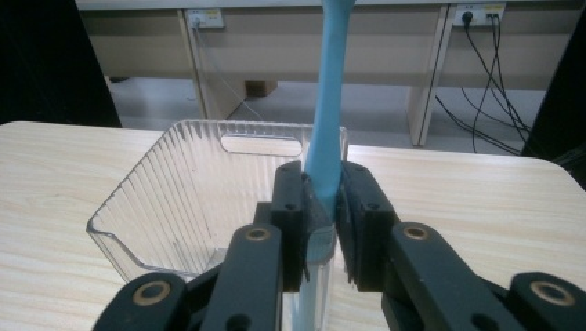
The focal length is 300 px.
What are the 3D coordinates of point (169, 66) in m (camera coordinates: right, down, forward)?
(-0.655, -0.525, 1.594)

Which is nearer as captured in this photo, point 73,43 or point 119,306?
point 119,306

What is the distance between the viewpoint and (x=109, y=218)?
0.464ft

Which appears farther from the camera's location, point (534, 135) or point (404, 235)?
point (534, 135)

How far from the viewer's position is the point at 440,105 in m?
1.936

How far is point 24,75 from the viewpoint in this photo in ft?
3.657

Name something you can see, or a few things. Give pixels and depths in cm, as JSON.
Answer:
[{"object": "blue stick", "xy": [329, 117], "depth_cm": 9.1}]

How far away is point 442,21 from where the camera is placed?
123.3 centimetres

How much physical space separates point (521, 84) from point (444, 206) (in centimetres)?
138.8

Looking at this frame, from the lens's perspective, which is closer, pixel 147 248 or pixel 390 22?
pixel 147 248

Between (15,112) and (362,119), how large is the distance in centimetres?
169.1

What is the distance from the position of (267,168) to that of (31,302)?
0.658 feet

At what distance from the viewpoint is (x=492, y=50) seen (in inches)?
48.91

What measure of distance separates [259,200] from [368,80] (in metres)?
1.361

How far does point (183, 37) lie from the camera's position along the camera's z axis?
58.37 inches

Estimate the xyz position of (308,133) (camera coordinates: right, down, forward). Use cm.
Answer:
(1.0, -2.0, 18.4)

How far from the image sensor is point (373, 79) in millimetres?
1439

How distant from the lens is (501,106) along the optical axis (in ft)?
5.819
